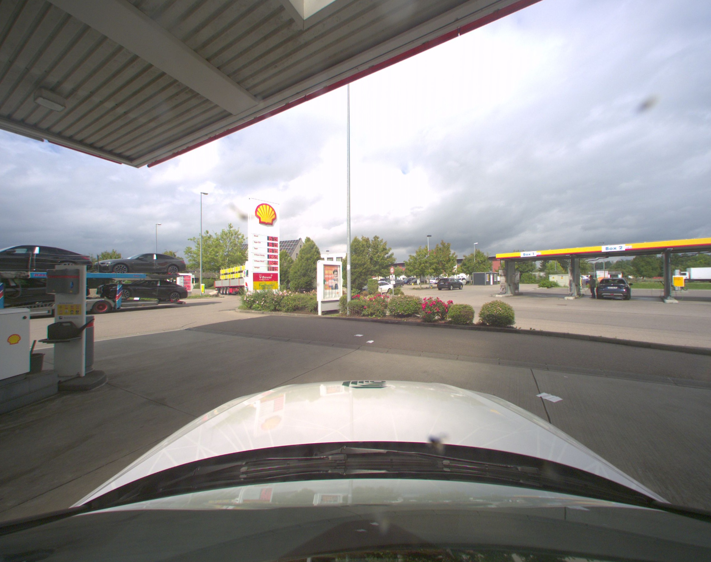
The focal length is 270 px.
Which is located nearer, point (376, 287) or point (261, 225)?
point (261, 225)

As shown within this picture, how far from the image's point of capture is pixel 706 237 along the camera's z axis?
14.9 m

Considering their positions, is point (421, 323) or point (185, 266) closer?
point (421, 323)

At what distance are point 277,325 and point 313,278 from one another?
23066mm

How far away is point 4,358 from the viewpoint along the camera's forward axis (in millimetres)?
3188

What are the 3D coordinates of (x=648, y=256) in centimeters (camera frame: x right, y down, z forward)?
(2002, -158, 1850)

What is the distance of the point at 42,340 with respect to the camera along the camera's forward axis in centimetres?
371

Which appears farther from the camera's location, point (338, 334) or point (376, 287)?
point (376, 287)

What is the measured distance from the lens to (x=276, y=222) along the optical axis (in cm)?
1827

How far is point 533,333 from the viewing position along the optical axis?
7.46 meters

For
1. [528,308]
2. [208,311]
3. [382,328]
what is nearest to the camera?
[382,328]

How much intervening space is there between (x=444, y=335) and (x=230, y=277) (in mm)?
33351

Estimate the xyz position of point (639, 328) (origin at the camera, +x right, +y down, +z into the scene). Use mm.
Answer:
(9485, 1640, 9045)

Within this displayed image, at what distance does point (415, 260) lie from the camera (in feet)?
124

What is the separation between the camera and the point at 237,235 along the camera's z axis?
63.2 m

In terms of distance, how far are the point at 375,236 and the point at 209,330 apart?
1018 inches

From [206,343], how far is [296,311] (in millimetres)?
6507

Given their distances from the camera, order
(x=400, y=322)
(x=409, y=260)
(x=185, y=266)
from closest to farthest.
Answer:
(x=400, y=322) < (x=185, y=266) < (x=409, y=260)

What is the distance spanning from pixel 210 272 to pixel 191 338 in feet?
266

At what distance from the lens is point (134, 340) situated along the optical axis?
766 cm

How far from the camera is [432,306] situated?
924 centimetres

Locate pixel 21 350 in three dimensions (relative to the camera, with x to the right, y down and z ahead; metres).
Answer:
(-4.29, 0.89, 3.36)

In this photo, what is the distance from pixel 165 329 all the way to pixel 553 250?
24.3 meters
